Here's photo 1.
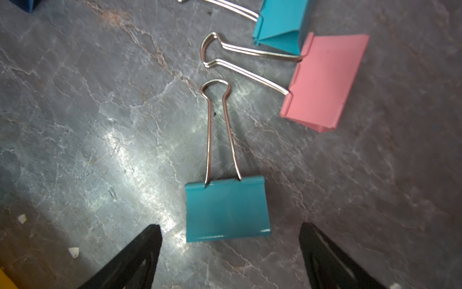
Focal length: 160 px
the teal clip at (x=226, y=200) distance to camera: 0.102 metres
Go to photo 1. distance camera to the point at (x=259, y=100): 0.119 metres
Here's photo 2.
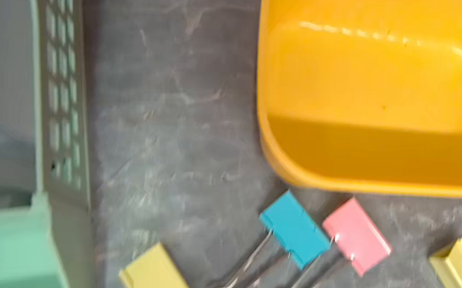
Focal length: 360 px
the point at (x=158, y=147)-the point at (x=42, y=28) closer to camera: The point at (x=42, y=28)
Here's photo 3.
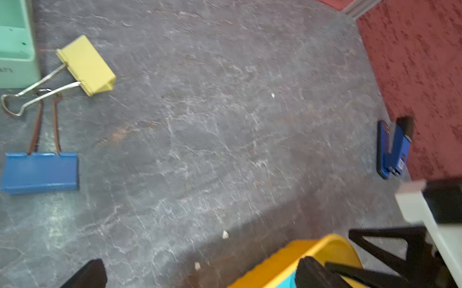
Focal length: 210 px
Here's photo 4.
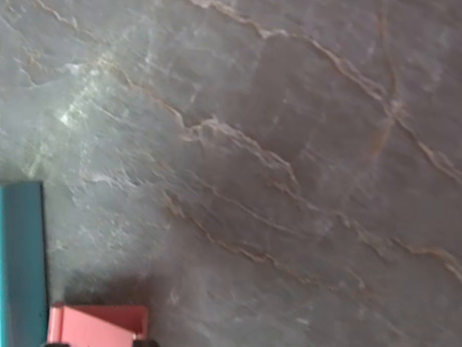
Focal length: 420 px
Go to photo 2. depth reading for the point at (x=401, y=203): 0.286 metres
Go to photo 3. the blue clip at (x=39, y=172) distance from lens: 0.156 metres
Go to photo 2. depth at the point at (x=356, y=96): 0.305 metres
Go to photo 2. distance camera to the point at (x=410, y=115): 0.306 metres
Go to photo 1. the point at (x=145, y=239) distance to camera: 0.080 metres
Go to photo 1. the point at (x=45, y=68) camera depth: 0.130 metres
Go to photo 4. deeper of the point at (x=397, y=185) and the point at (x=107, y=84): The point at (x=397, y=185)
